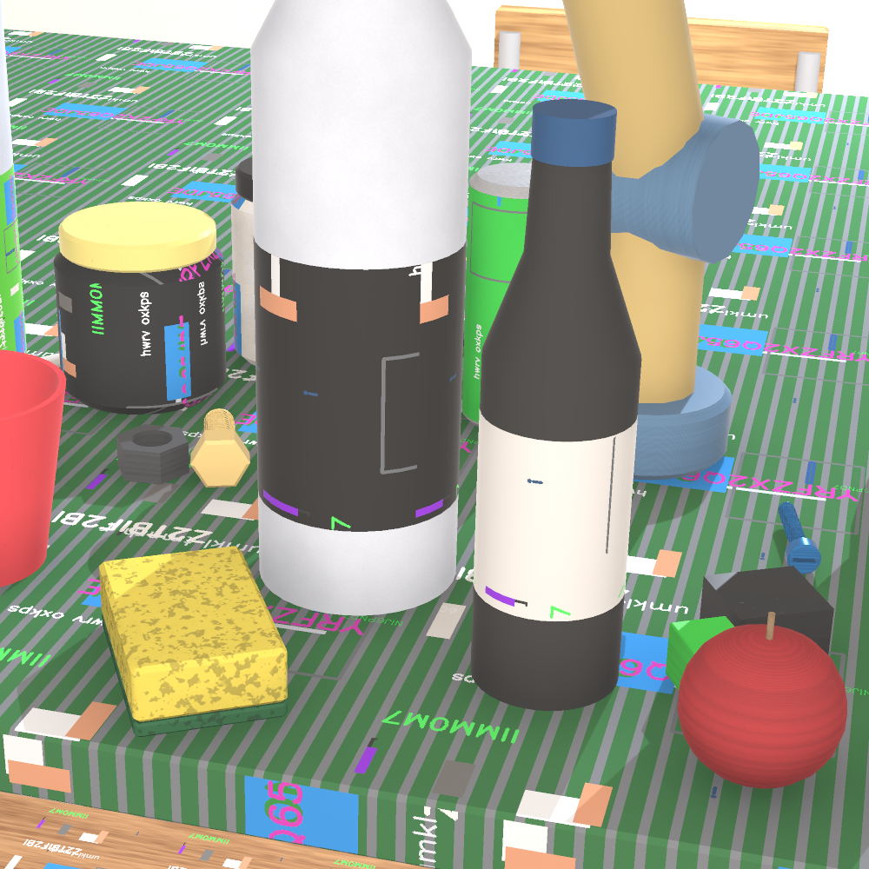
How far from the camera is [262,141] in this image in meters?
0.724

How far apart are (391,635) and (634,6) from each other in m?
0.291

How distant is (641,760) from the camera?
688 mm

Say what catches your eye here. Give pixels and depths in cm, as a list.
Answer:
- sponge (192, 641): 70.1 cm

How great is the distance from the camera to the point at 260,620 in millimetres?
718

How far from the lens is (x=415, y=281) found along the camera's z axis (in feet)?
2.397

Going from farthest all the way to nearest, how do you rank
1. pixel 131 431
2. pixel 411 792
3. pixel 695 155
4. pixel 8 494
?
pixel 131 431 → pixel 695 155 → pixel 8 494 → pixel 411 792

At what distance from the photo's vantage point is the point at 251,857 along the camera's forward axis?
2.103m

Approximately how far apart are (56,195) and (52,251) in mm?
132

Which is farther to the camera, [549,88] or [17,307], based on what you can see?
[549,88]

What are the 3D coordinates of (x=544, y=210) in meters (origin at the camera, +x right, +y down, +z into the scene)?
(0.039, -0.080, 0.656)

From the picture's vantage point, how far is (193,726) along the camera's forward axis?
698 mm

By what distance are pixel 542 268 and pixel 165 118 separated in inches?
37.84

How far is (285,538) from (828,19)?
10.836 feet

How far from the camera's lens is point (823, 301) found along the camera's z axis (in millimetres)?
1168

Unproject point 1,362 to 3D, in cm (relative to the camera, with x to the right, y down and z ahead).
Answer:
(-19.5, -3.2, 82.9)

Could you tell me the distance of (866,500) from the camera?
0.901m

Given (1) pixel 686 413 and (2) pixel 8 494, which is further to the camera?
(1) pixel 686 413
